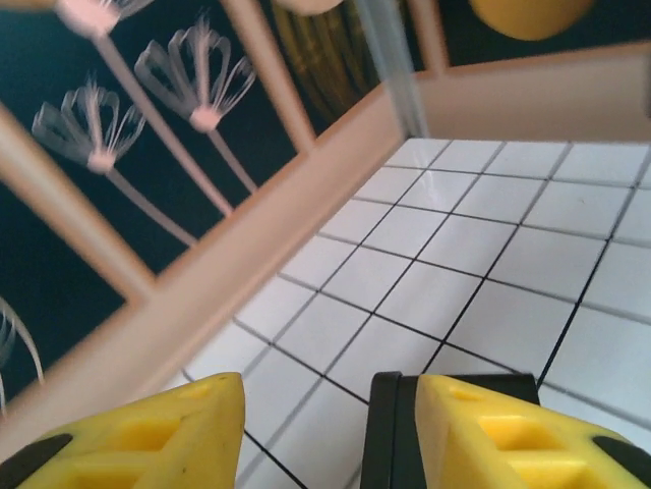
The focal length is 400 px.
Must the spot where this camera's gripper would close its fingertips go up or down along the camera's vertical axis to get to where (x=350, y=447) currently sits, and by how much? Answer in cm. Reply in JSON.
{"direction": "down", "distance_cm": 16.2}

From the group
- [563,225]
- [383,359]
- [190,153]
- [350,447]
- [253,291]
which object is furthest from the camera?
[253,291]

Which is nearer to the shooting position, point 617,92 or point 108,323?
point 108,323

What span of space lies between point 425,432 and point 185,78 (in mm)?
556

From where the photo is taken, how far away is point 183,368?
0.568m

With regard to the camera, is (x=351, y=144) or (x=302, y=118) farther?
(x=351, y=144)

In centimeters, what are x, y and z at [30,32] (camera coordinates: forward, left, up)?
(41.4, 30.5, 22.2)

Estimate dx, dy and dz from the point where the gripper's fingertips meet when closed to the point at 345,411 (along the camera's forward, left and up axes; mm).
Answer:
(328, -21, -138)

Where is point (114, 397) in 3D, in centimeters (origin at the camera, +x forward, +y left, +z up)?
(54.2, 28.4, -20.5)

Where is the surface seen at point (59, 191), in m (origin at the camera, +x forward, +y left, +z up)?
(0.459, 0.304, 0.064)

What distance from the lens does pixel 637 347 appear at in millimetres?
356

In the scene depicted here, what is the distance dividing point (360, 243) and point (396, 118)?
347 mm

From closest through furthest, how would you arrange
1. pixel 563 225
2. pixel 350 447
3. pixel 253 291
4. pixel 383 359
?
pixel 350 447
pixel 383 359
pixel 563 225
pixel 253 291

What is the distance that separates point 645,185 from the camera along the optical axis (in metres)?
0.488

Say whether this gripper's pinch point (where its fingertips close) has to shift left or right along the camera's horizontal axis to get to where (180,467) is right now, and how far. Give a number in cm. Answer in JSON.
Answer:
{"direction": "left", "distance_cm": 2.2}

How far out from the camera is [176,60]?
519mm

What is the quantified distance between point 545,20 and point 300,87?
37.6 cm

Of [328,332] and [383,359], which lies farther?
[328,332]

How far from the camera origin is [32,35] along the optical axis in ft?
1.362

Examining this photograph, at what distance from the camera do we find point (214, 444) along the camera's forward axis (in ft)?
0.237

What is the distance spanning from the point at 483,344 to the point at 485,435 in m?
0.385

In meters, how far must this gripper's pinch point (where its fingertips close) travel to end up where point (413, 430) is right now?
0.132

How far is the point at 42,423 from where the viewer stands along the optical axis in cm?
48.9

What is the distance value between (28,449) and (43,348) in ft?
1.692

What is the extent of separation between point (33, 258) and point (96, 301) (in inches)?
3.46

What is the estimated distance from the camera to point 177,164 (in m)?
0.547

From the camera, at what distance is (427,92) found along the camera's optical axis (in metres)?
0.780
